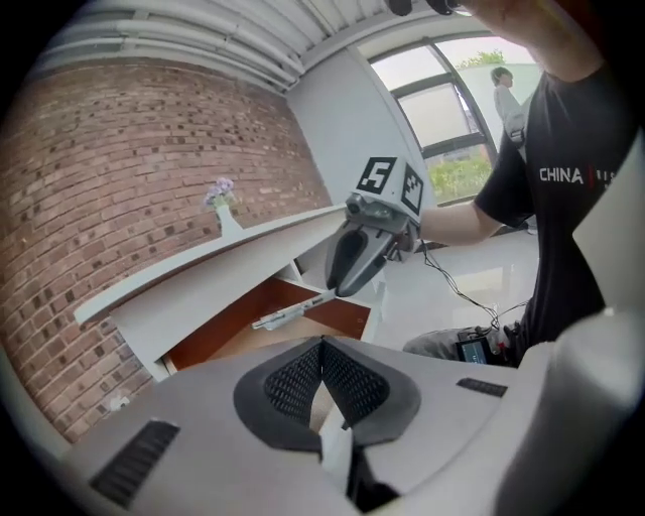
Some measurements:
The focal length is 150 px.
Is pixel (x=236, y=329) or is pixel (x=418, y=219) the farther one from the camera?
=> Pixel (x=236, y=329)
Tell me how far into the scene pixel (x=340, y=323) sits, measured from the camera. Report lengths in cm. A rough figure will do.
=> About 33 centimeters
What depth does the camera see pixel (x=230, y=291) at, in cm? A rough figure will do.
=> About 22 centimeters
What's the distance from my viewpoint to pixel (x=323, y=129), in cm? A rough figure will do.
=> About 158 centimeters
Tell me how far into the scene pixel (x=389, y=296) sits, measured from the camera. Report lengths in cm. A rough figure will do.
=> About 112 centimeters
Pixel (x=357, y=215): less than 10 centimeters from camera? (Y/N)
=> N
